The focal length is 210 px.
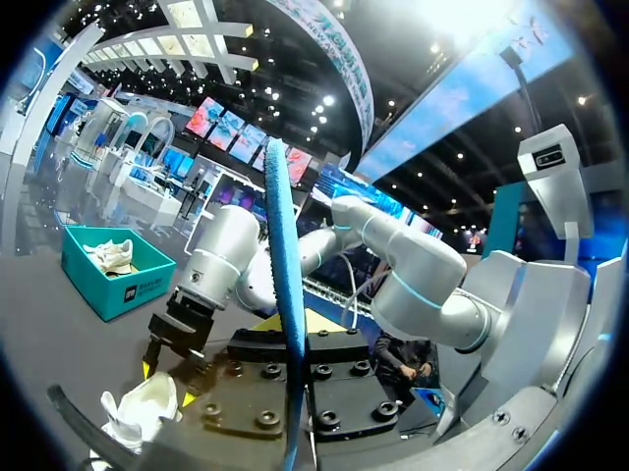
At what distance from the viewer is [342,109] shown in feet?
13.564

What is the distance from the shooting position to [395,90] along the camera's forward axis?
3.168m

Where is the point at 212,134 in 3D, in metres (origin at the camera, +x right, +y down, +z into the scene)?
(-2.941, -3.109, 5.449)

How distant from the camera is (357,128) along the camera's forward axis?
4.400 meters

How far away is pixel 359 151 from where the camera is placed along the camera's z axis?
202.61 inches

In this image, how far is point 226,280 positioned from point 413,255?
311 mm

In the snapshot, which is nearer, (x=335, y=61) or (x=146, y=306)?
(x=146, y=306)

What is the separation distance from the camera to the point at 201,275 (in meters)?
0.297

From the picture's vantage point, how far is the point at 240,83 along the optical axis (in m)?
4.324

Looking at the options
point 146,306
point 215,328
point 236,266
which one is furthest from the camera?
point 215,328

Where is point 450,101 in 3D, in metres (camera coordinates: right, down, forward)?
(2.467, -2.305, 2.386)

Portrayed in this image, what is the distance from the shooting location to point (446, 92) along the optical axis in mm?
2273

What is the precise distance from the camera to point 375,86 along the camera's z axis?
10.857 ft

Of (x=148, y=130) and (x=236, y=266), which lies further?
(x=148, y=130)

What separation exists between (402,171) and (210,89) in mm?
6263

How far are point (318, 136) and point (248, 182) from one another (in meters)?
2.481

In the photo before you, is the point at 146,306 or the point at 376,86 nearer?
the point at 146,306

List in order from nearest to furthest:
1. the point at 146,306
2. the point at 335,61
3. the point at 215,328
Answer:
1. the point at 146,306
2. the point at 215,328
3. the point at 335,61

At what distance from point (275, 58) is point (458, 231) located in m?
7.394

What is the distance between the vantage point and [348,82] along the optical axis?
2786mm

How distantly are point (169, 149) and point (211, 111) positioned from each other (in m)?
1.816

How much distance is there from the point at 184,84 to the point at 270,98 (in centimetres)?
304.7

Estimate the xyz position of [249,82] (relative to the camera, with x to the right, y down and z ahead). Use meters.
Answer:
(-1.562, -4.073, 4.318)
